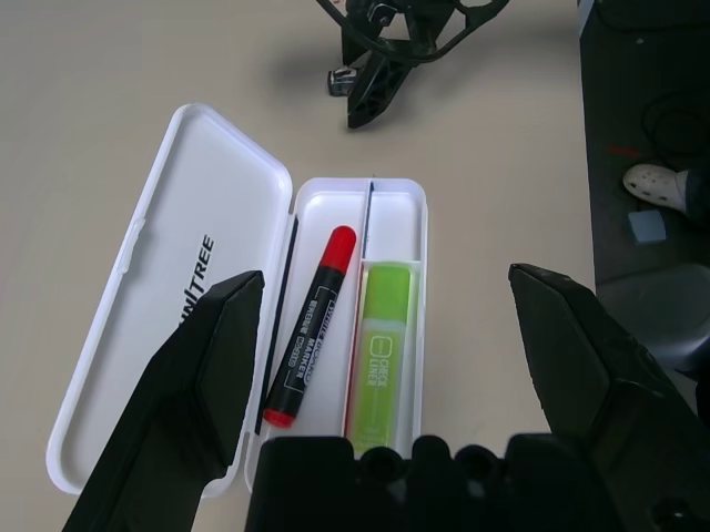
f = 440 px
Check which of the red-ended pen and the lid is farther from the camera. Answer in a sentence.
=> The red-ended pen is the farther one.
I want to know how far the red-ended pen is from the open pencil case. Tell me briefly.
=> Around 0.115 m.
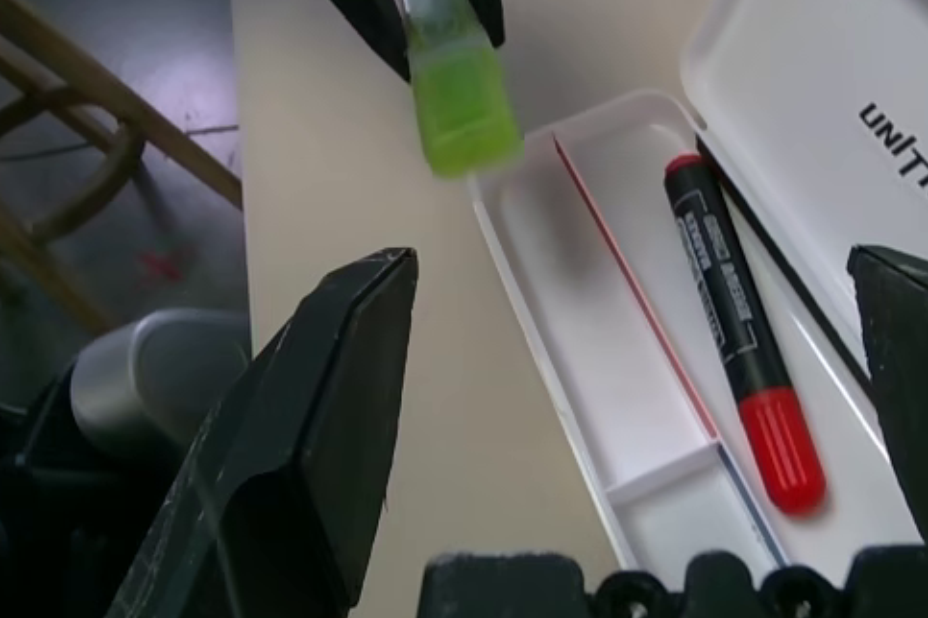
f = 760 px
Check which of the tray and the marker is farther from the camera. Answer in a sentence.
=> The tray is the farther one.
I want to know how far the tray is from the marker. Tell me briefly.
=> Around 0.067 m.
